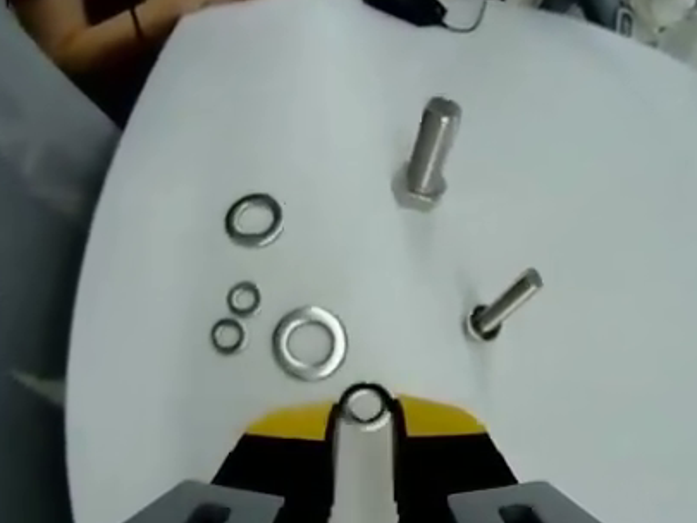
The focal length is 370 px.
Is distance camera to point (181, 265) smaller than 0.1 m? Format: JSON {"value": false}
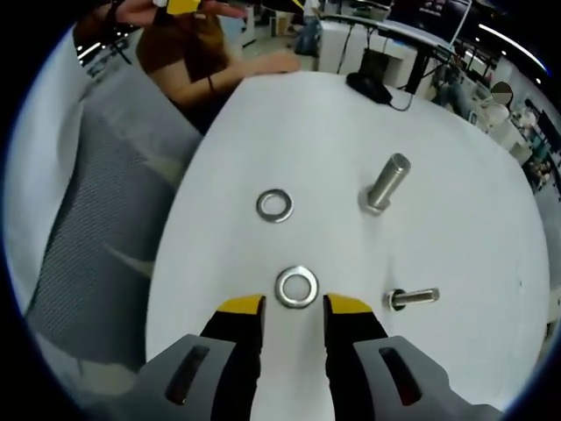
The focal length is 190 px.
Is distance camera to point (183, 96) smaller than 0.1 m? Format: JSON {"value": false}
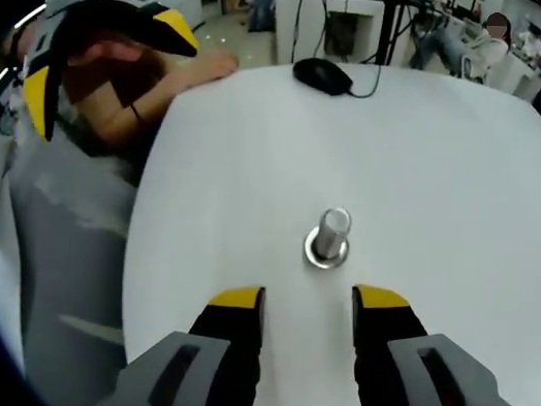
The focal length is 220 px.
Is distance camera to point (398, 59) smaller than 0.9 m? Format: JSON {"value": false}
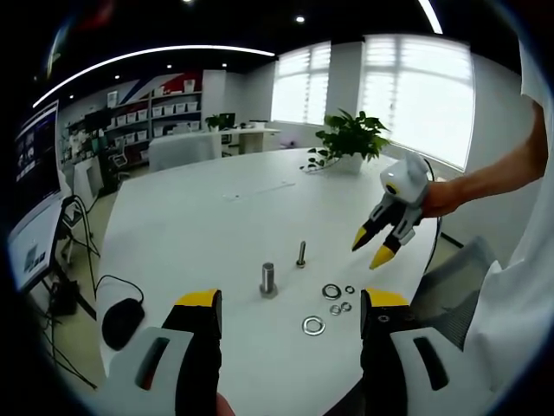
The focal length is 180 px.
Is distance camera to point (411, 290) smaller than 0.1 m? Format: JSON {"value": false}
